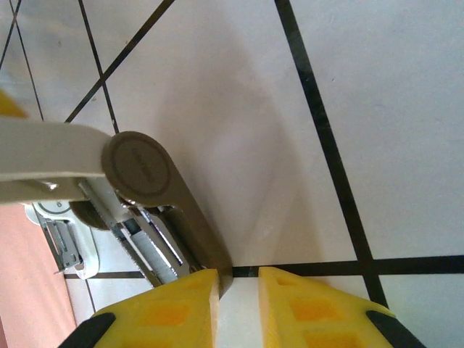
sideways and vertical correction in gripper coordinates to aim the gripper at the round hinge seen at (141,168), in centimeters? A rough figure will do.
It's 3 cm to the left and 4 cm up in the gripper's frame.
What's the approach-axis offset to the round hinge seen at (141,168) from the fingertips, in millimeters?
Approx. 12 mm.
